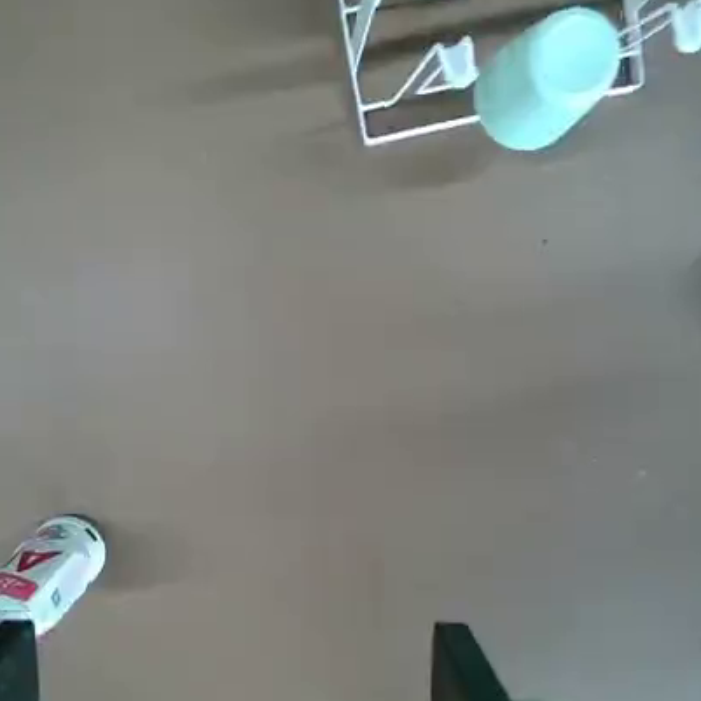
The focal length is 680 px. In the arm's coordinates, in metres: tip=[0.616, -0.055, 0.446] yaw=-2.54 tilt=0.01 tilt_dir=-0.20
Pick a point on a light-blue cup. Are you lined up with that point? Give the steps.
Light-blue cup: pixel (542, 83)
Where the gripper would land: (280, 410)
Error right in the image ≈ 0.162 m
Error up in the image ≈ 0.217 m
Image right, in the arm's axes = (cos(yaw), sin(yaw)) = (cos(-2.54), sin(-2.54)) = (-0.824, -0.566)
Image up, in the arm's axes = (-sin(yaw), cos(yaw)) = (0.566, -0.824)
Move = error right × image right + error up × image up = 0.162 × (-0.824, -0.566) + 0.217 × (0.566, -0.824) = (-0.011, -0.270) m
New position = tip + move = (0.616, -0.055) + (-0.011, -0.270) = (0.605, -0.325) m
Distance to move = √((-0.011)² + (-0.270)²) = 0.270 m
Lined up (within 0.02 m)? 0.270 ≥ 0.02, so no
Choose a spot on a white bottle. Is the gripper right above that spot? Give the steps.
White bottle: pixel (53, 567)
Where the gripper would land: (280, 410)
Error right in the image ≈ -0.172 m
Error up in the image ≈ -0.110 m
Image right, in the arm's axes = (cos(yaw), sin(yaw)) = (cos(-2.54), sin(-2.54)) = (-0.824, -0.566)
Image up, in the arm's axes = (-sin(yaw), cos(yaw)) = (0.566, -0.824)
Move = error right × image right + error up × image up = -0.172 × (-0.824, -0.566) + (-0.110) × (0.566, -0.824) = (0.079, 0.188) m
New position = tip + move = (0.616, -0.055) + (0.079, 0.188) = (0.695, 0.133) m
Distance to move = √(0.079² + 0.188²) = 0.204 m
Lined up (within 0.02 m)? 0.204 ≥ 0.02, so no
